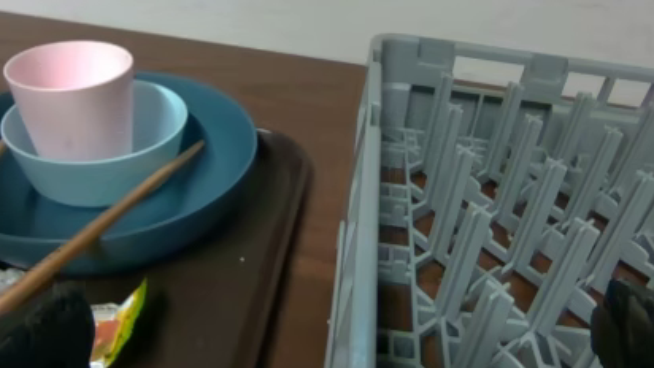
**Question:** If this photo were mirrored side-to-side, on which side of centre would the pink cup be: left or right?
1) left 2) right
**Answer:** 2) right

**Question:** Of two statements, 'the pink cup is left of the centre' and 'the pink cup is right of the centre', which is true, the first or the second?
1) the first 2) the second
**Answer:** 1) the first

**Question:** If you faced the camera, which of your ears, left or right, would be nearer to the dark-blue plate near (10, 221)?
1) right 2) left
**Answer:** 1) right

